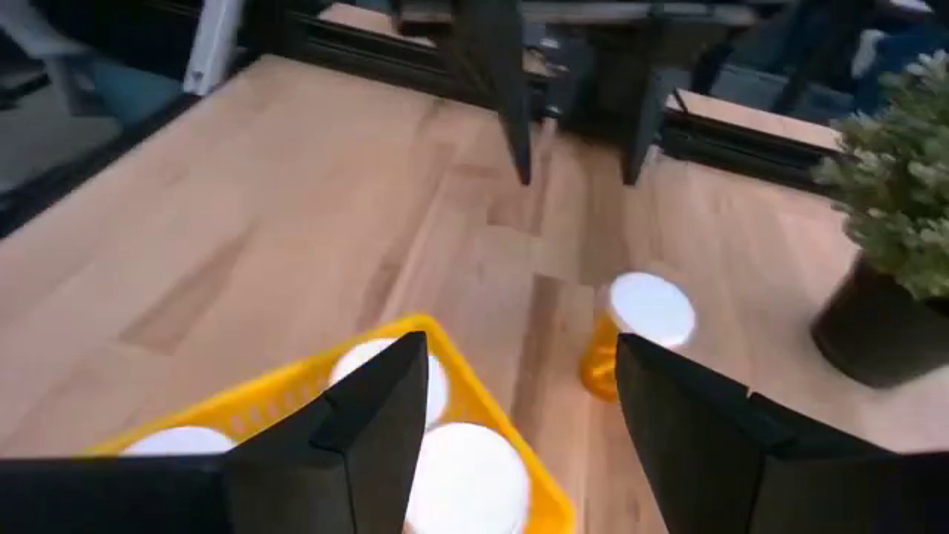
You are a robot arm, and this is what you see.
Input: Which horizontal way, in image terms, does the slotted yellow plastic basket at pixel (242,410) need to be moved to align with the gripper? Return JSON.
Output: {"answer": "right"}
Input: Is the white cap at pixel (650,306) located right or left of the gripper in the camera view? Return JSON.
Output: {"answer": "right"}
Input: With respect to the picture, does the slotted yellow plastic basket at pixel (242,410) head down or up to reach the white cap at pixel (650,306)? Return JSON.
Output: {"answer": "up"}
